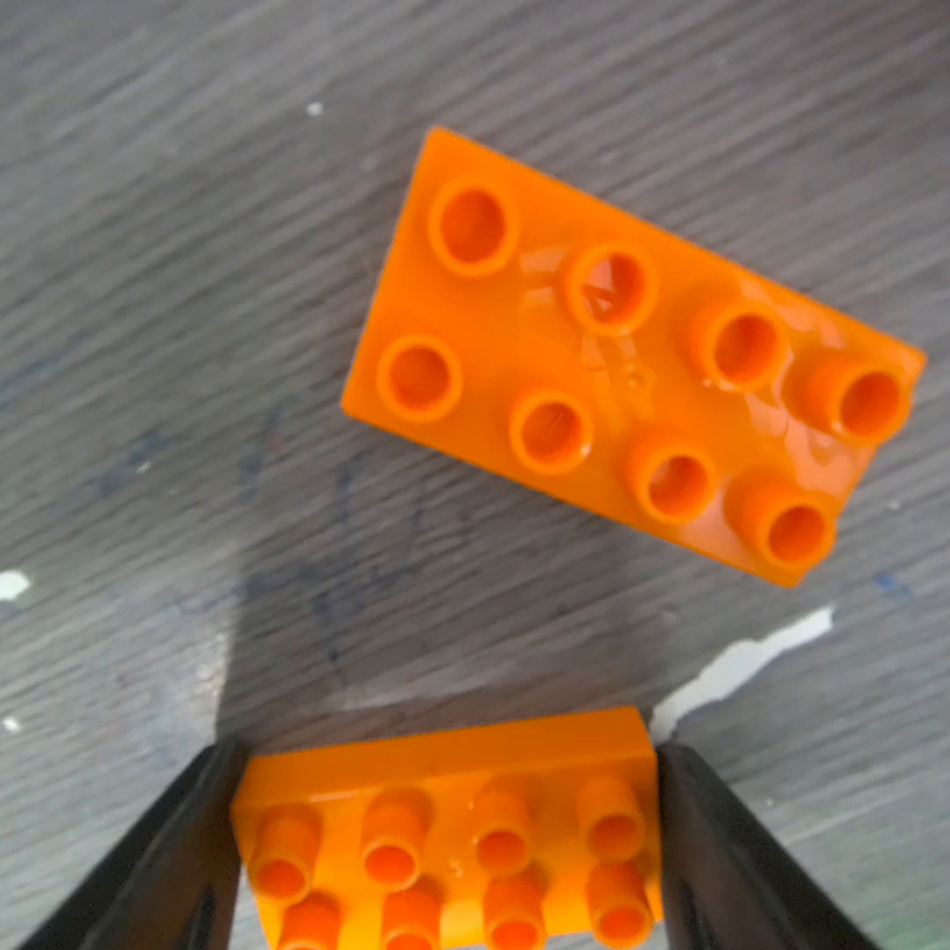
### How long does the orange lego brick at (573, 352) measure from end to end?
59 mm

### please estimate depth for the orange lego brick at (573, 352)
66 mm

